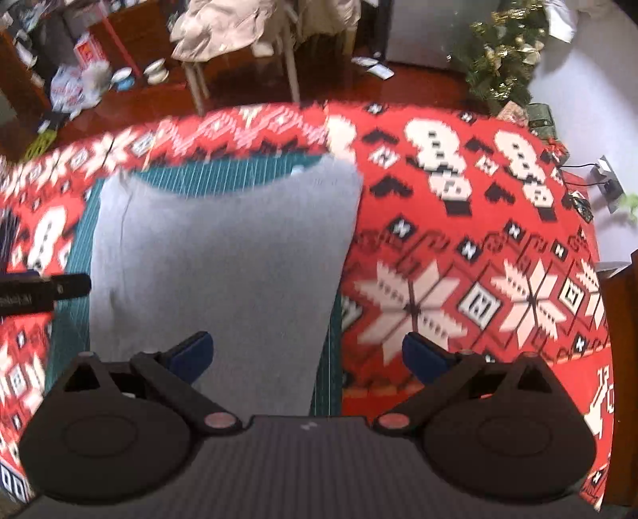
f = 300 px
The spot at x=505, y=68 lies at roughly 80.4 centimeters from the camera.
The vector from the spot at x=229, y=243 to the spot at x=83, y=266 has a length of 18.2 centimeters.
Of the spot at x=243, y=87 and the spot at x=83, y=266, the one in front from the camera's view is the spot at x=83, y=266.
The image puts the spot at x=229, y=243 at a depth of 23.1 centimeters.
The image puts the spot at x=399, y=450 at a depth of 4.3 centimeters.
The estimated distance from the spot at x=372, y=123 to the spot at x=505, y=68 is 107.9 centimeters.
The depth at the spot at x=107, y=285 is 22.2 centimeters.
